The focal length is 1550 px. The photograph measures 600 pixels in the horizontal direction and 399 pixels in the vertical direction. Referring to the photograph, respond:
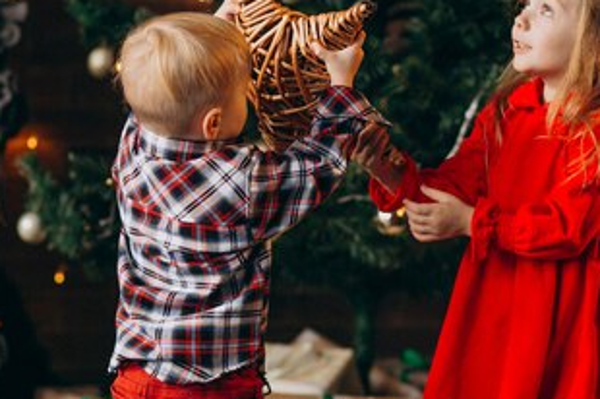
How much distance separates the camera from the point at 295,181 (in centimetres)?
197

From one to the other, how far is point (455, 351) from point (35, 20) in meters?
1.94

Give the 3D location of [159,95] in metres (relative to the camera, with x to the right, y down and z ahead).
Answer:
(-0.17, -0.13, 1.92)

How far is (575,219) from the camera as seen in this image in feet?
7.15

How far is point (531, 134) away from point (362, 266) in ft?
3.89

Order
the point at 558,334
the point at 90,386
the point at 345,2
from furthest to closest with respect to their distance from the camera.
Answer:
the point at 90,386, the point at 345,2, the point at 558,334

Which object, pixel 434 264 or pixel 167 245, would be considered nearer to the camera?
pixel 167 245

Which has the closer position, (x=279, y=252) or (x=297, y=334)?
(x=279, y=252)

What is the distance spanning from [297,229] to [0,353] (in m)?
0.78

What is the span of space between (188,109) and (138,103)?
0.06 metres

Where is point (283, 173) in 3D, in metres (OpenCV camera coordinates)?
(-0.02, -0.03, 1.97)

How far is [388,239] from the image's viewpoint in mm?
3200

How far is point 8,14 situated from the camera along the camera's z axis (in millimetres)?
3364

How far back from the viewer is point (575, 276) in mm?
2270

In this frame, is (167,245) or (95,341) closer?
(167,245)

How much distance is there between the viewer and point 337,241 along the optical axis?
10.6 ft

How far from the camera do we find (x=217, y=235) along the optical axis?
197 centimetres

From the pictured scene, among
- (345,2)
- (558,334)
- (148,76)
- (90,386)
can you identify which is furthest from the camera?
(90,386)

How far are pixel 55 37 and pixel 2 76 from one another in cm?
60

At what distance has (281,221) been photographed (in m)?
1.99

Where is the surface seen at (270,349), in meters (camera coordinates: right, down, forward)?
(-0.07, 0.35, 3.61)

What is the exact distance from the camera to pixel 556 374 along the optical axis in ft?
7.49

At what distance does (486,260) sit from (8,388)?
172cm
